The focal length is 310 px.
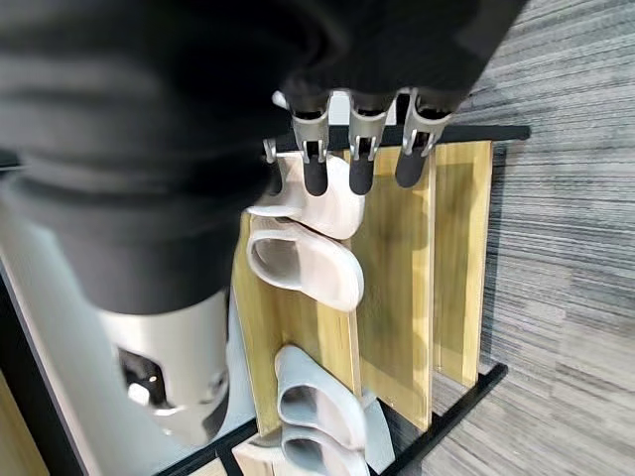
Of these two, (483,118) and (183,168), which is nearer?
(183,168)

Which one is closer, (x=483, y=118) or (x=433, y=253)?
(x=433, y=253)

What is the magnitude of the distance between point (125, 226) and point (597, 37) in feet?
2.320

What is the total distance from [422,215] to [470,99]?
13.21 inches

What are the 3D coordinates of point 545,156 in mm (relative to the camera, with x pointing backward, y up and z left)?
(-553, 174, -428)

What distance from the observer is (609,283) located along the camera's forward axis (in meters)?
0.520

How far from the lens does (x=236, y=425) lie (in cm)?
61.4

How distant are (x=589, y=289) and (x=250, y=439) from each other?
70.0 cm

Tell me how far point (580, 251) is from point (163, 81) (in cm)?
71.3

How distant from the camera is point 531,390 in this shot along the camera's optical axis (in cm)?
66.5

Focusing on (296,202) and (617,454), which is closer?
(296,202)

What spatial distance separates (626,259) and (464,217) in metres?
0.249

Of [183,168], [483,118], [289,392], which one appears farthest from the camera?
[483,118]

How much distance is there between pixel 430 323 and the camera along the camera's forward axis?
0.527m

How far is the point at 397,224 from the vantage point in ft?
1.682

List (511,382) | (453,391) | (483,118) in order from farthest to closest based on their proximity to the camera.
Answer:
(453,391), (511,382), (483,118)

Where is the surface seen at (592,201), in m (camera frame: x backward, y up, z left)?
(-0.515, 0.087, -0.481)

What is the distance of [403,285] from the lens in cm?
54.0

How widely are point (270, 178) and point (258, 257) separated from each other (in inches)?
14.39

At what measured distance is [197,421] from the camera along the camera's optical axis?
0.067 meters

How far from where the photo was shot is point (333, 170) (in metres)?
0.328

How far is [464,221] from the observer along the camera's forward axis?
1.977 ft

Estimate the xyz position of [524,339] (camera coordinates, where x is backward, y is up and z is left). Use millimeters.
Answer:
(-654, -182, -462)
